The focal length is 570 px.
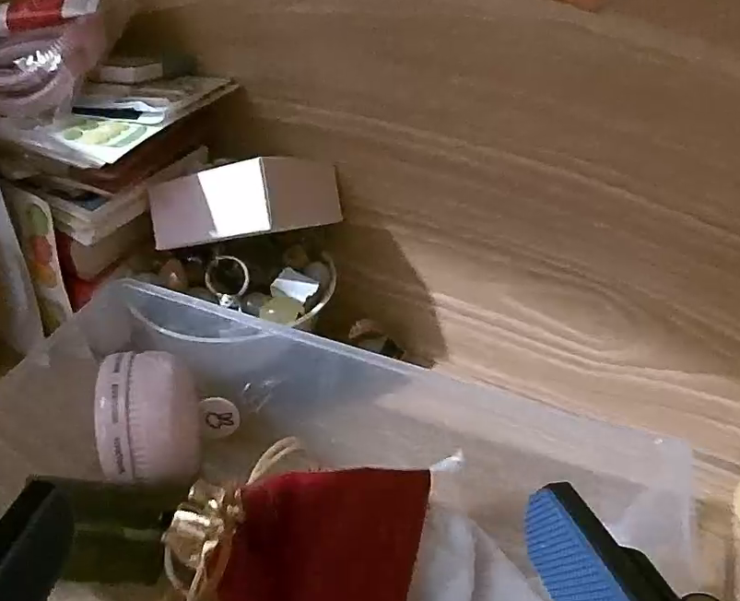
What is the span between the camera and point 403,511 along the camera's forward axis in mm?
175

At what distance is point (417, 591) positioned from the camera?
0.522 ft

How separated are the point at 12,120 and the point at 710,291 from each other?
0.35 meters

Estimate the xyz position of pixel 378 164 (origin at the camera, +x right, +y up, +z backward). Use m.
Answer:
(0.005, 0.070, -0.289)

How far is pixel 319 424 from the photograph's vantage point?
0.818 ft

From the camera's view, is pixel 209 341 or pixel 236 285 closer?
pixel 209 341

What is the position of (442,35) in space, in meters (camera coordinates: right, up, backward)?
(0.036, 0.122, -0.242)

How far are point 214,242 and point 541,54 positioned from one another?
17.9 cm

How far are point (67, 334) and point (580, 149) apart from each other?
24.0 cm

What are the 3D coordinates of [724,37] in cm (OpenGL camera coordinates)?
(15.3, 11.2, -18.8)

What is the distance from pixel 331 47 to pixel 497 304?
15.8 centimetres

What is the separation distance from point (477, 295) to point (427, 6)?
150 millimetres

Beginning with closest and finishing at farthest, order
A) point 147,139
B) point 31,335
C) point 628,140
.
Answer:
1. point 628,140
2. point 147,139
3. point 31,335

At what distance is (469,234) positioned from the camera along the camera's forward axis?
0.29 meters

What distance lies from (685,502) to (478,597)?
8.1 centimetres

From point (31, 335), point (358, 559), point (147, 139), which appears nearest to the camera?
point (358, 559)

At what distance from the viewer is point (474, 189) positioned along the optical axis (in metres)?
0.28

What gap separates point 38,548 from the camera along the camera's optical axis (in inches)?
3.12

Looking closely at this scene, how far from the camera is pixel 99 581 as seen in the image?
174 millimetres

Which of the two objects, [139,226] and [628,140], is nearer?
[628,140]

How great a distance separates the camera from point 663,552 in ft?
0.56

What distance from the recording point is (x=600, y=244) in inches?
10.31
